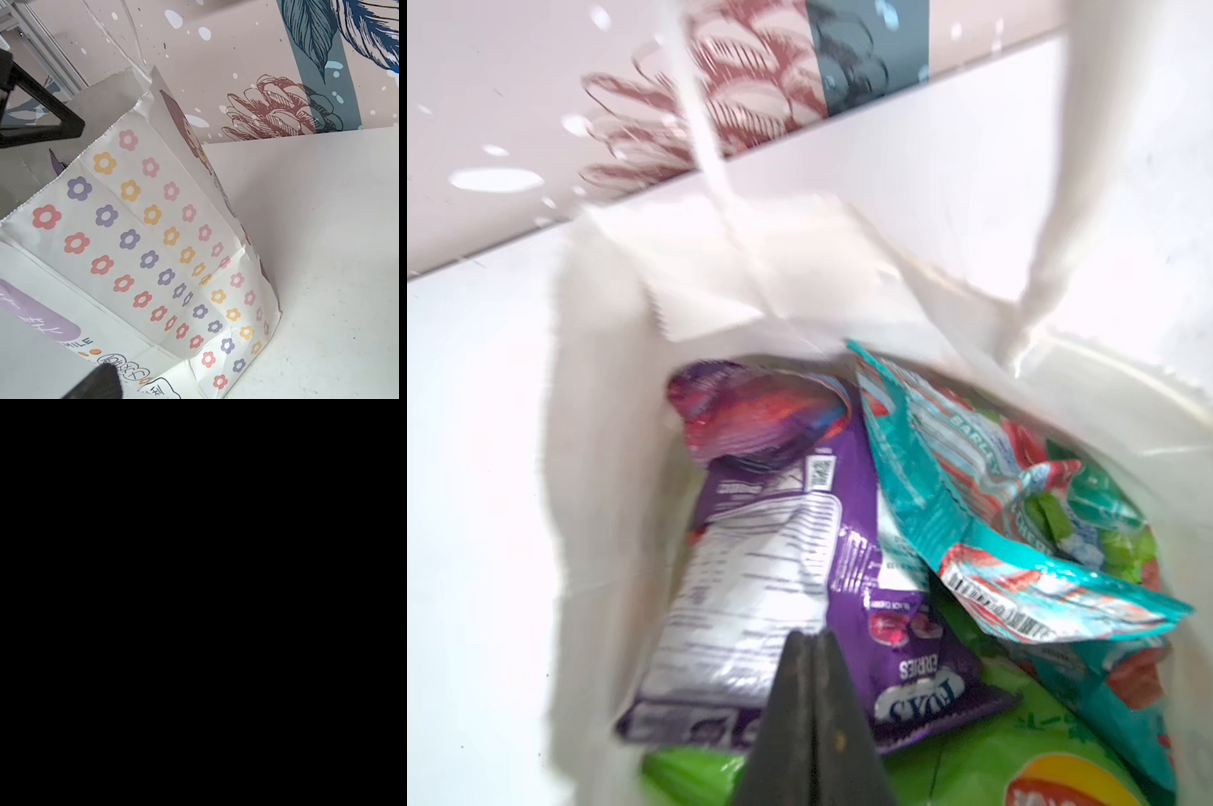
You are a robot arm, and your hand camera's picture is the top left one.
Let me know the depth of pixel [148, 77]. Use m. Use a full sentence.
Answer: From the viewpoint of this photo, pixel [148, 77] is 0.264 meters away.
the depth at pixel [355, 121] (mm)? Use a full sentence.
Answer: The camera is separated from pixel [355, 121] by 515 millimeters.
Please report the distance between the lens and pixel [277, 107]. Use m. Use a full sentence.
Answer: The camera is separated from pixel [277, 107] by 0.596 meters.
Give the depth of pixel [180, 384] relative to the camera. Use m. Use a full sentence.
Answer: The depth of pixel [180, 384] is 0.329 meters.
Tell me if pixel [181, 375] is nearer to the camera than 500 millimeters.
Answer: yep
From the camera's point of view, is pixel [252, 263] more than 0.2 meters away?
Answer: yep
